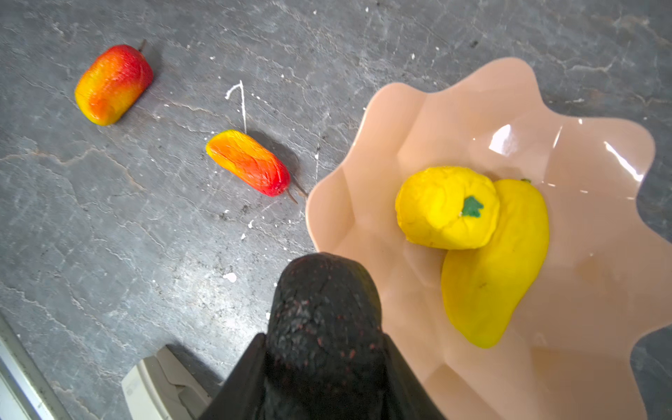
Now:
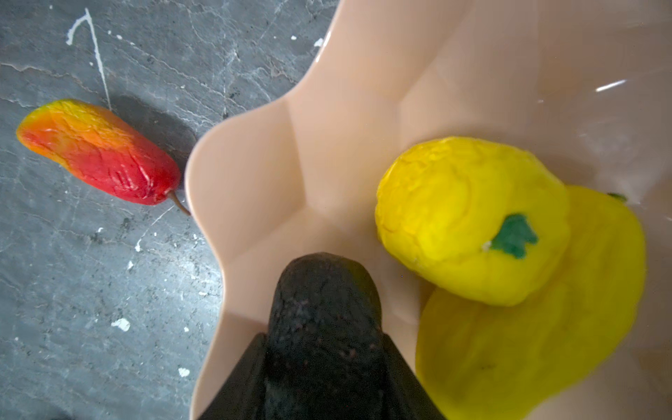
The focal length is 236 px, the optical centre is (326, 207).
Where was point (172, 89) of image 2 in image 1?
[286, 130]
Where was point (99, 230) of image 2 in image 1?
[225, 211]
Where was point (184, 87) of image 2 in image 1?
[294, 129]
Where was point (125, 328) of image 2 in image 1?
[232, 280]
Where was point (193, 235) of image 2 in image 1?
[288, 220]
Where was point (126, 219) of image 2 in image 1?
[245, 206]
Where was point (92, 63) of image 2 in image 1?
[239, 110]
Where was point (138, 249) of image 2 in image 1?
[250, 226]
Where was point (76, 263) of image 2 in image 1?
[206, 232]
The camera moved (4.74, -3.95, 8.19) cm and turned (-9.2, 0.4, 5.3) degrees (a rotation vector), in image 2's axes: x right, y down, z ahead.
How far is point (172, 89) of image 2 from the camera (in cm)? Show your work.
In image 1: (286, 130)
Lens distortion: small, but non-square pixels can throw off triangulation
Depth by eye ≈ 15.2 cm
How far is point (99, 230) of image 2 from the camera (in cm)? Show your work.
In image 1: (225, 211)
Lens distortion: small
Without the rotation = (225, 211) rotated by (9.2, -0.4, -5.3) degrees = (221, 182)
Disparity in x = 221 - 99 = 122 px
Pixels from centre = 221 - 326 = -105 px
Depth = (focal length × move right - pixels from centre × move ahead) / disparity = (236 × 4.74 - (-105) × 8.19) / 122 = (1118.64 - (-859.95)) / 122 = 1978.59 / 122 = 16.2 cm
